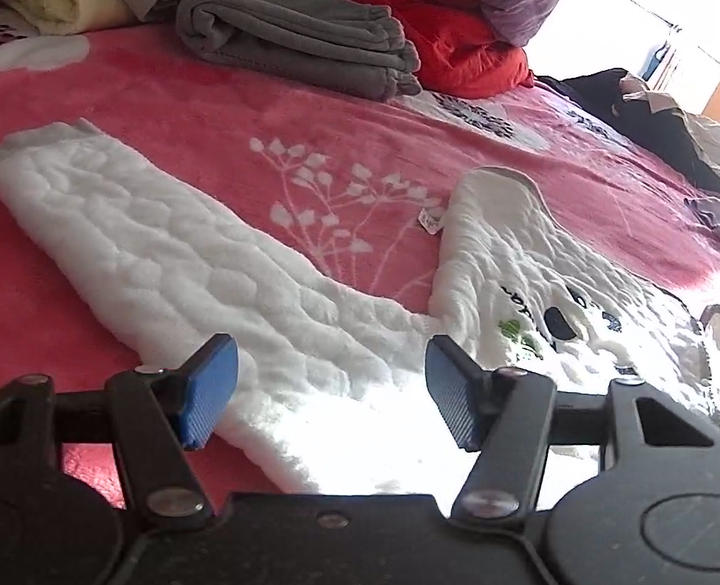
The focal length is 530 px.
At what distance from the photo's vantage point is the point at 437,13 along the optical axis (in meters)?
0.618

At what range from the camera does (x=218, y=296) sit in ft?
0.698

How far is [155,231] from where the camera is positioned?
0.220m

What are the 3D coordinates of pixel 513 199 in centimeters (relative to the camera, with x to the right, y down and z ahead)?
(11.6, -6.8, 38.5)

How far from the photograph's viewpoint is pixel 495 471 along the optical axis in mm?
71

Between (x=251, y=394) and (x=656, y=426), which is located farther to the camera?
(x=251, y=394)

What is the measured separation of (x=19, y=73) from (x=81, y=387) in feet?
0.834

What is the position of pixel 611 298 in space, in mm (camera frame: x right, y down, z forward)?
(189, 9, 370)

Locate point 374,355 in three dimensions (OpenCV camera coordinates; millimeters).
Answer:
(7, 28, 237)

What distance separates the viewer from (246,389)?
191 mm

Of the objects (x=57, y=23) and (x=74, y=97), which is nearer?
(x=74, y=97)

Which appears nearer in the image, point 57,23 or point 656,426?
point 656,426

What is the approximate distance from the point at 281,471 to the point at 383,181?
0.860ft

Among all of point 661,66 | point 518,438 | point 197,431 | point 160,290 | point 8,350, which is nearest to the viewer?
point 518,438

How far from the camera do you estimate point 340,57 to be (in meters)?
0.465

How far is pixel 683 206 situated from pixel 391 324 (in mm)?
762

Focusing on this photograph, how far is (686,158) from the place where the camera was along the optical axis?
39.90 inches

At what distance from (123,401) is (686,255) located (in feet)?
2.117

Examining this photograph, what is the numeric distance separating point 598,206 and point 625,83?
0.797 metres

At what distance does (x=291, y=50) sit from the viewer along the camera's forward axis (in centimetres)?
44.9

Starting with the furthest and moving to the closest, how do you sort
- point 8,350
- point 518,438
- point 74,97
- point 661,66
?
point 661,66
point 74,97
point 8,350
point 518,438

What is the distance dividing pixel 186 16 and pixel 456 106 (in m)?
0.375

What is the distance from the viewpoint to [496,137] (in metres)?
0.599
